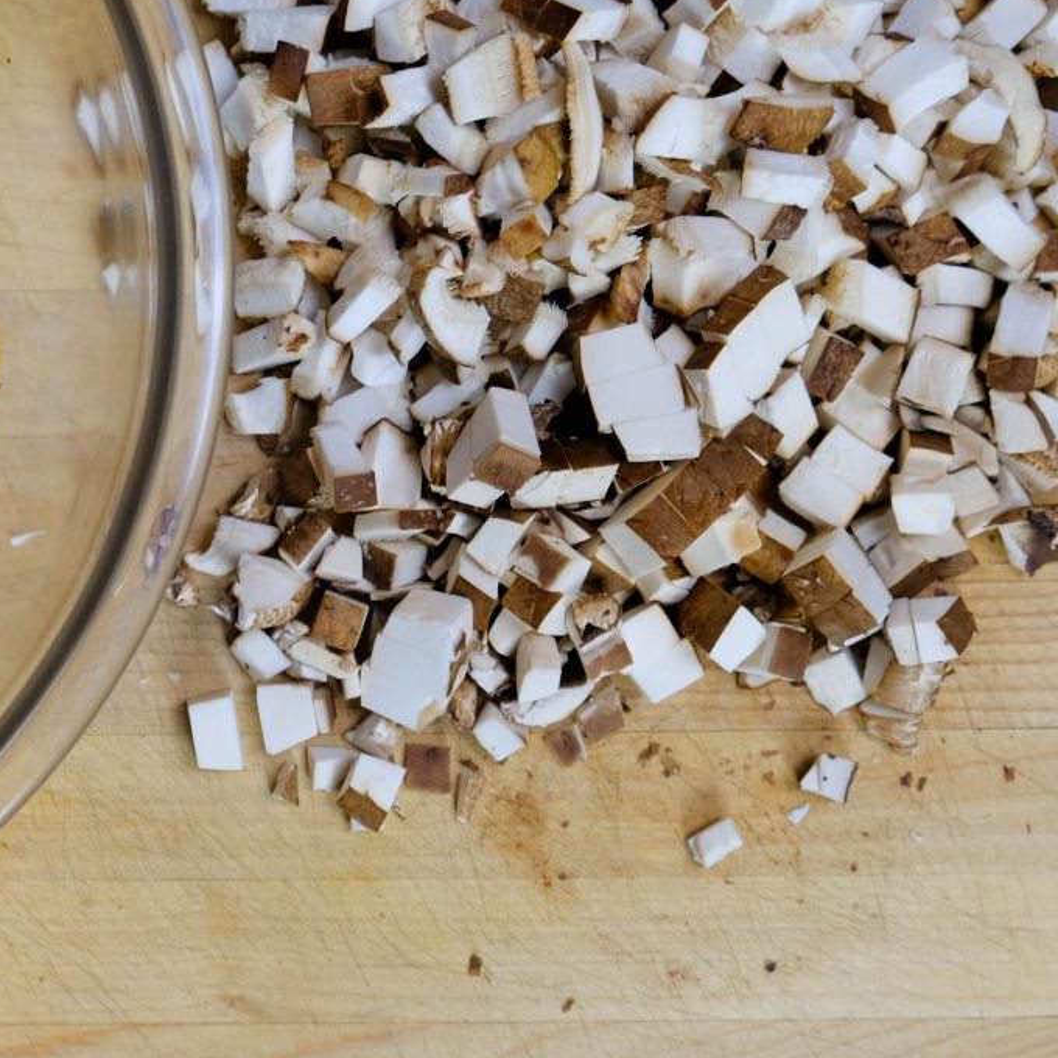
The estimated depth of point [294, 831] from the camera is 43.4 cm.
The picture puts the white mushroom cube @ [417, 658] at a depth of 42.3 cm.
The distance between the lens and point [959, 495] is 42.5 cm.
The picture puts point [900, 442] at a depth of 43.0 cm.
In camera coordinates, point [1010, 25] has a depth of 43.4 cm.
